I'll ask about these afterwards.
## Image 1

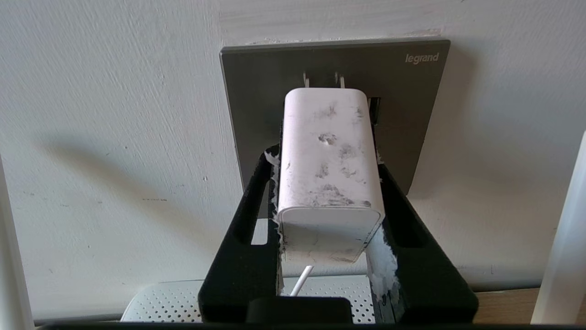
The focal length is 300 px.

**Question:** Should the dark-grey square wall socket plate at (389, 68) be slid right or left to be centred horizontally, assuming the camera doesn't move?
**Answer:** left

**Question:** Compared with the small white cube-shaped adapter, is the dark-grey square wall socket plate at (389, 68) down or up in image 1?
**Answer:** up

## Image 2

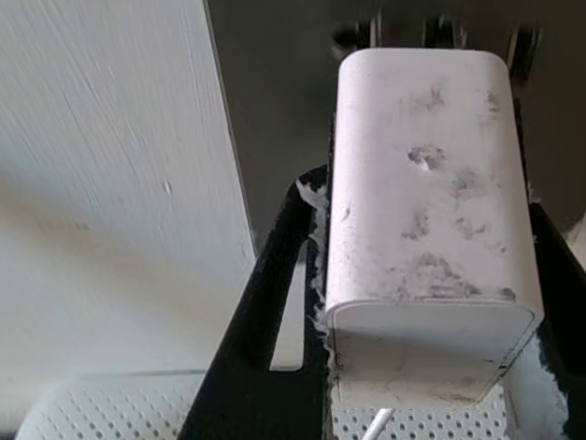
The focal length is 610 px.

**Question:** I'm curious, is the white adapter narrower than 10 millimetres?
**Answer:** nope

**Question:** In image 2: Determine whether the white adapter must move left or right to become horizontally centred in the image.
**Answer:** left

